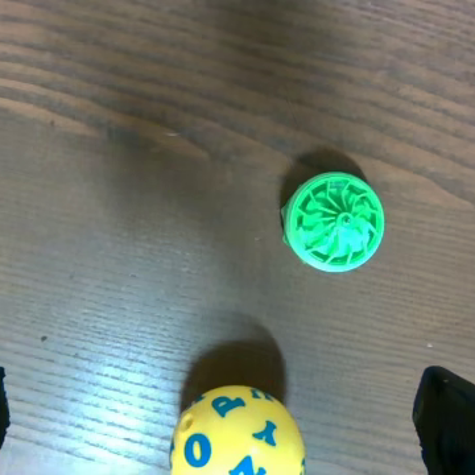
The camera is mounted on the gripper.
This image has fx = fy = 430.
**Is a rightward sweep from the image centre the one that risks meeting the green round toy?**
yes

**Slicing the image top to bottom at a point between the green round toy and the yellow ball, would the yellow ball be in the left or right half?**
left

**If a gradient fades the image to black at its bottom edge, which of the yellow ball or the green round toy would be dimmed more?**
the yellow ball

**Were the photo printed and hung upside down on a wall, which of the yellow ball or the green round toy would be seen nearer the ceiling?**
the yellow ball

